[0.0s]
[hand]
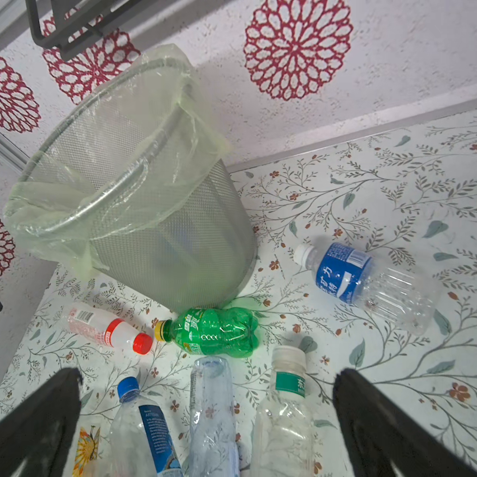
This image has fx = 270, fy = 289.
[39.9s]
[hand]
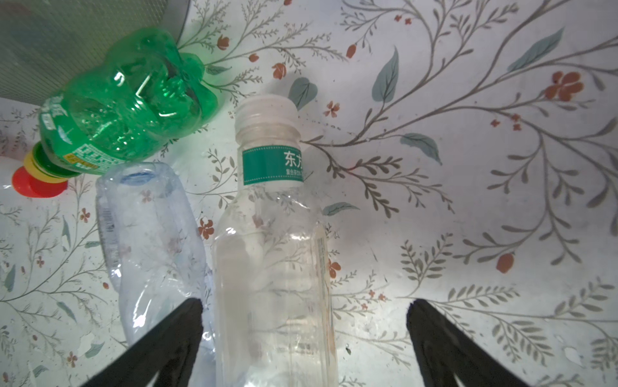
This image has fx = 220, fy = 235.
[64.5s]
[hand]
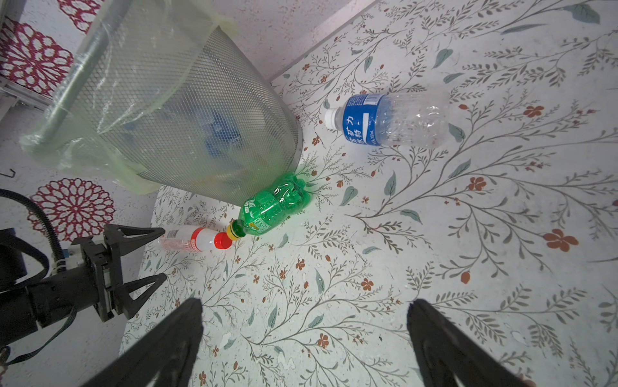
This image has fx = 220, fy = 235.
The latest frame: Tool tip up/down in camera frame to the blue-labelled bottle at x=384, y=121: Up
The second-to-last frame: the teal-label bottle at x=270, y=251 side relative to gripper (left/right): Left
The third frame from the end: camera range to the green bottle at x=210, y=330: 37 centimetres
